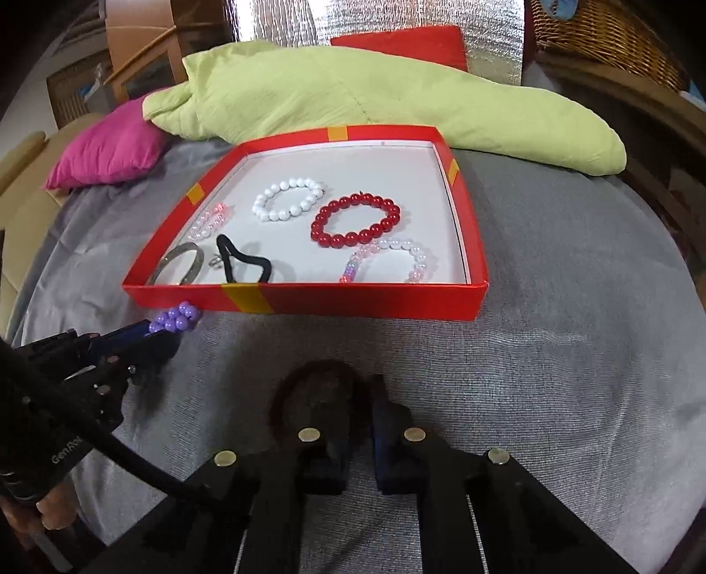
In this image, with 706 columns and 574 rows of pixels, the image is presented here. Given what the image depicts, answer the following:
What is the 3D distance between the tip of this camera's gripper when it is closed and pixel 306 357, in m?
0.033

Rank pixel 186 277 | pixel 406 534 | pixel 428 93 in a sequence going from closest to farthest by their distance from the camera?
pixel 406 534
pixel 186 277
pixel 428 93

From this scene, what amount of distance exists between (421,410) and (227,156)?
361 millimetres

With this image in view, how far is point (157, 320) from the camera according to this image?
0.488 ft

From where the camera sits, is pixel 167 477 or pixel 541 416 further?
pixel 541 416

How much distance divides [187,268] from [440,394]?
0.704 ft

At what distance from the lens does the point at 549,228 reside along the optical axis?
0.194m

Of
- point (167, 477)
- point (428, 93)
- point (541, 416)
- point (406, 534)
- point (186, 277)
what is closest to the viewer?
point (167, 477)

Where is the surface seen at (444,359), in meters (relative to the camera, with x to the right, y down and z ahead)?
(0.045, 0.025, 0.134)

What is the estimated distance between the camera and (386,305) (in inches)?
5.57

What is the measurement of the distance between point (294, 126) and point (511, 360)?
1.314 ft

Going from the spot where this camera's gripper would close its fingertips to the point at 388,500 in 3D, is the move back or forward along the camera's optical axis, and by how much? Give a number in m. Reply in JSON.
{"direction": "back", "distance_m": 0.031}

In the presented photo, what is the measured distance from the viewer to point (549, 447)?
9.8 cm

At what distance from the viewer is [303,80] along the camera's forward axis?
0.275 m

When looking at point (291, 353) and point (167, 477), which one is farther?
point (291, 353)

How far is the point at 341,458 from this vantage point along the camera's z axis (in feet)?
0.242

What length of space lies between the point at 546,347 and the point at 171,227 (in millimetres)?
329

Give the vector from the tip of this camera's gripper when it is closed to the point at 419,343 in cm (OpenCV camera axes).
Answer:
(3.2, -1.9, 1.2)

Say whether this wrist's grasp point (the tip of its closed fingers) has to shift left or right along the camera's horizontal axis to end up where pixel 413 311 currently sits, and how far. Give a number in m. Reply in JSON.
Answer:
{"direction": "right", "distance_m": 0.029}

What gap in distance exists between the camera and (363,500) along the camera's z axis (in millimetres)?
99

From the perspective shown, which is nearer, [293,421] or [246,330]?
[293,421]

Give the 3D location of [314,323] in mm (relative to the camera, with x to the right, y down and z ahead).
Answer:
(-25, 7, 154)

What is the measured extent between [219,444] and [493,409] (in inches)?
5.55

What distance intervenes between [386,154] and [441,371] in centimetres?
25.7

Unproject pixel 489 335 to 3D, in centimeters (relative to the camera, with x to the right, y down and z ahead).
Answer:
(7.3, 1.3, 13.9)

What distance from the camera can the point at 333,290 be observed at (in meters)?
0.135

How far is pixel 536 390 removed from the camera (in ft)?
0.384
